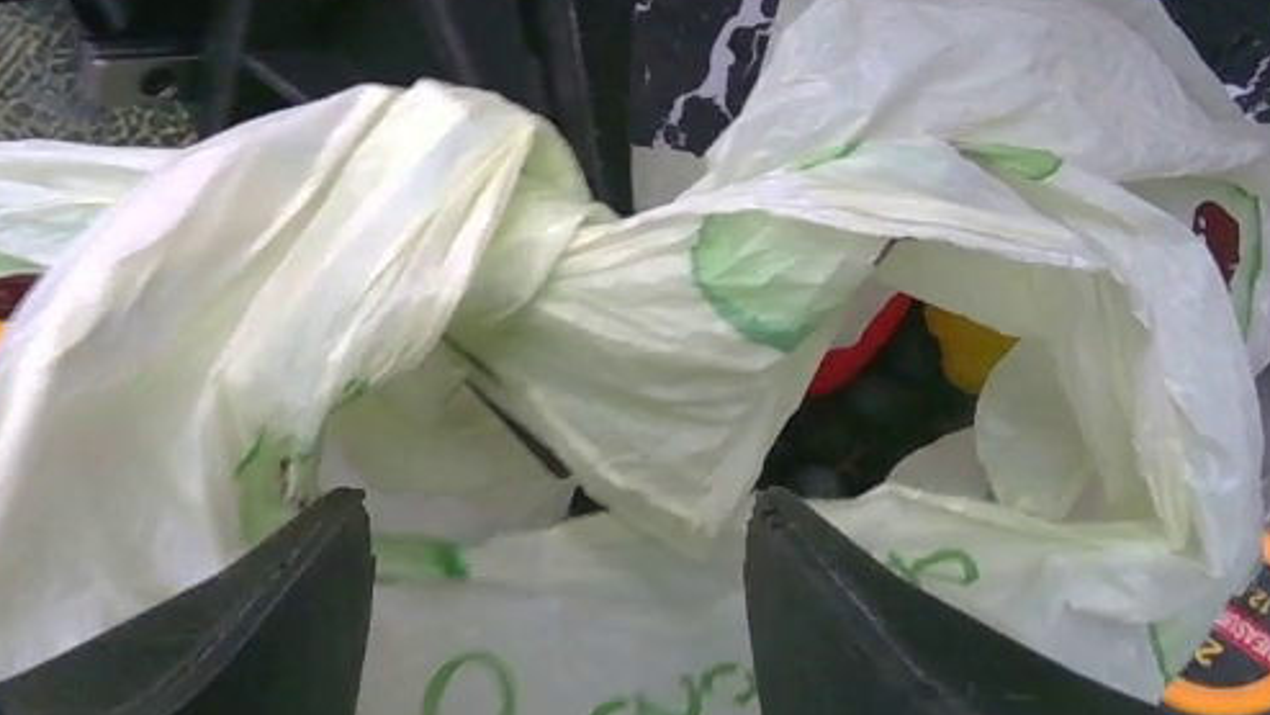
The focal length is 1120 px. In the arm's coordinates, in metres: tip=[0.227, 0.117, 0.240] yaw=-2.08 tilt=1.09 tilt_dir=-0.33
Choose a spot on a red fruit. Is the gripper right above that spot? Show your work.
Red fruit: at (867, 348)
Going straight down, the gripper lands at: (788, 541)
Offset right in the image ≈ 0.029 m
Offset up in the image ≈ 0.060 m
Image right, in the arm's axes = (cos(yaw), sin(yaw)) = (cos(-2.08), sin(-2.08)) = (-0.487, -0.873)
Image up, in the arm's axes = (-sin(yaw), cos(yaw)) = (0.873, -0.487)
Move = offset right × image right + offset up × image up = 0.029 × (-0.487, -0.873) + 0.060 × (0.873, -0.487) = (0.038, -0.055) m
New position = tip + move = (0.227, 0.117) + (0.038, -0.055) = (0.265, 0.062) m
Length of the move = √(0.038² + (-0.055)²) = 0.067 m
Lined up (within 0.02 m)? 0.067 ≥ 0.02, so no
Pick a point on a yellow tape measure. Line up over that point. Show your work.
Yellow tape measure: at (1266, 636)
Going straight down, the gripper lands at: (788, 541)
Offset right in the image ≈ 0.131 m
Offset up in the image ≈ -0.028 m
Image right, in the arm's axes = (cos(yaw), sin(yaw)) = (cos(-2.08), sin(-2.08)) = (-0.487, -0.873)
Image up, in the arm's axes = (-sin(yaw), cos(yaw)) = (0.873, -0.487)
Move = offset right × image right + offset up × image up = 0.131 × (-0.487, -0.873) + (-0.028) × (0.873, -0.487) = (-0.088, -0.101) m
New position = tip + move = (0.227, 0.117) + (-0.088, -0.101) = (0.139, 0.016) m
Length of the move = √((-0.088)² + (-0.101)²) = 0.134 m
Lined up to begin with (within 0.02 m)? 0.134 ≥ 0.02, so no
